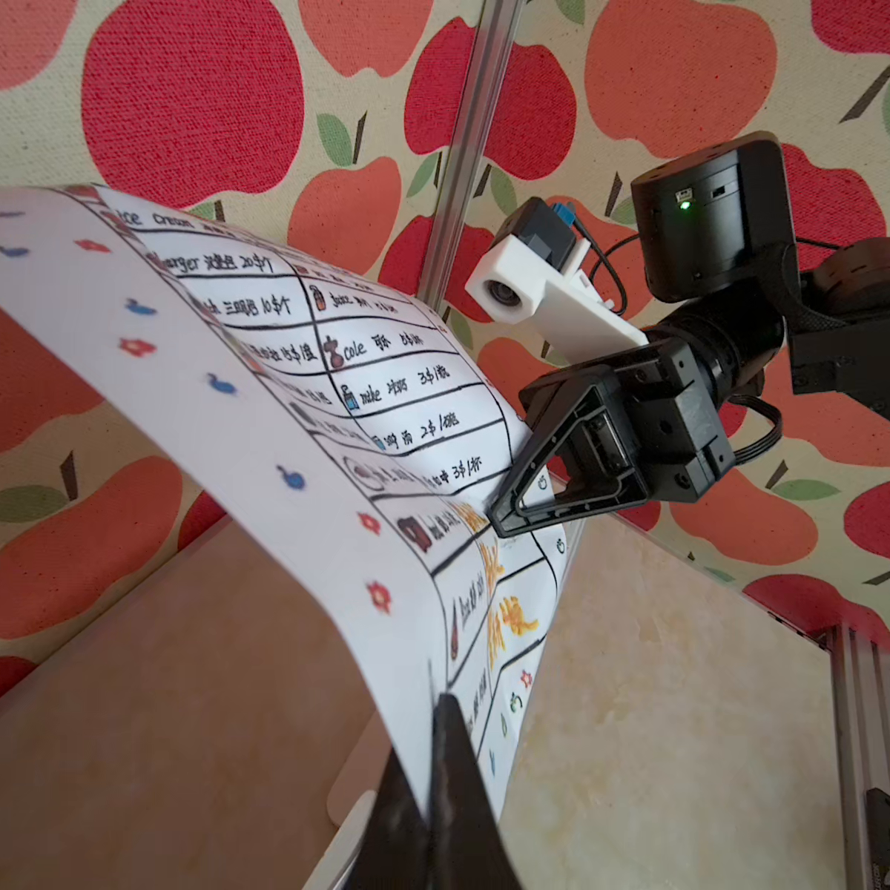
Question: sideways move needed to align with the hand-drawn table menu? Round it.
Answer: Left 0.02 meters.

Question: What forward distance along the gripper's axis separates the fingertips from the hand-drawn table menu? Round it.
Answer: 0.11 meters.

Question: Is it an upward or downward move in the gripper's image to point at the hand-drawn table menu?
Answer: Up.

